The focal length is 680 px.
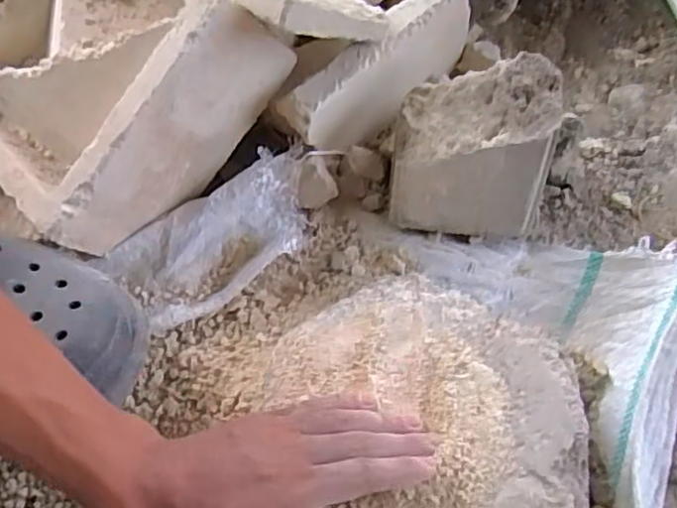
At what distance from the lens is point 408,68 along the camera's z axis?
1.757ft

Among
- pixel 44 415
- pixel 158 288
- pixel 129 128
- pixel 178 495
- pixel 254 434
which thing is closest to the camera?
pixel 44 415

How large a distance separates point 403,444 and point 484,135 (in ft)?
0.696

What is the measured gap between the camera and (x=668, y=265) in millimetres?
469

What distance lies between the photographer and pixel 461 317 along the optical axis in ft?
1.425

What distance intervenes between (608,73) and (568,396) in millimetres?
317

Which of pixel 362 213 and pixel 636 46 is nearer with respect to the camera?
pixel 362 213

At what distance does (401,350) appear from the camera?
1.403 feet

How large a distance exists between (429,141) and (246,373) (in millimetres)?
201

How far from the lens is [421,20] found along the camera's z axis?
0.505 m

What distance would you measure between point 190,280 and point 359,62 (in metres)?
0.198

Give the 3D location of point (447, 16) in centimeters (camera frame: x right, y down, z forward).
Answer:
(8.4, -18.2, 52.4)

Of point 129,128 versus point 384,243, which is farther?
point 384,243

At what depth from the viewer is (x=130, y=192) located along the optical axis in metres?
0.466

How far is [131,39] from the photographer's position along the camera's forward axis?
0.453 metres

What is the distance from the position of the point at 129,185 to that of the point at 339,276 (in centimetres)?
15.9

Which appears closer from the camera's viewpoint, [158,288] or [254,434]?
[254,434]

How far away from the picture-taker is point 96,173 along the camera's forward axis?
43.7 cm

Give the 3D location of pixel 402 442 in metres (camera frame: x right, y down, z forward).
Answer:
(0.036, 0.106, 0.384)

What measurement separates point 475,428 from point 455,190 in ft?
0.546

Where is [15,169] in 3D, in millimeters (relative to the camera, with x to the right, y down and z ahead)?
(-221, -58, 467)

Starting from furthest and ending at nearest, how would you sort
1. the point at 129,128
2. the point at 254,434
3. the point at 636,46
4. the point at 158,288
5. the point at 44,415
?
1. the point at 636,46
2. the point at 158,288
3. the point at 129,128
4. the point at 254,434
5. the point at 44,415

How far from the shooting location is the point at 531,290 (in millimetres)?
492
